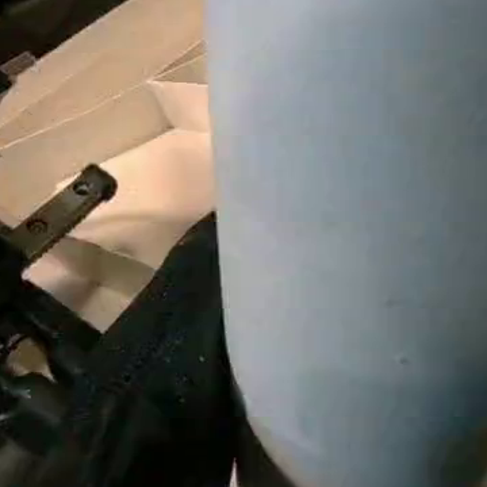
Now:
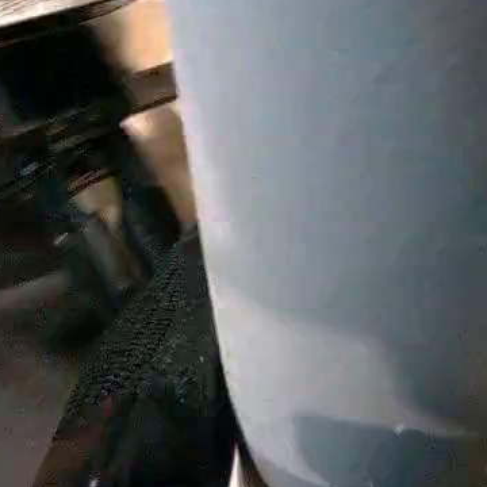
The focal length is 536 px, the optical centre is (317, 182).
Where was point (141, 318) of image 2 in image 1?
on the gripper
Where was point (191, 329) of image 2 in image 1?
on the gripper
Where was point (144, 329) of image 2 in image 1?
on the gripper
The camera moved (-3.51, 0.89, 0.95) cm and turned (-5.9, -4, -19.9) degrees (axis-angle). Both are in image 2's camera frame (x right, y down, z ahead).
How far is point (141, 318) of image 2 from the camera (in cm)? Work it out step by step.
Match in image 1: it moves with the camera, so can't triangulate
Depth ~ 8.0 cm
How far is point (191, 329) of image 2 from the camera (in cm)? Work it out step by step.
Match in image 1: it moves with the camera, so can't triangulate
Depth ~ 7.8 cm
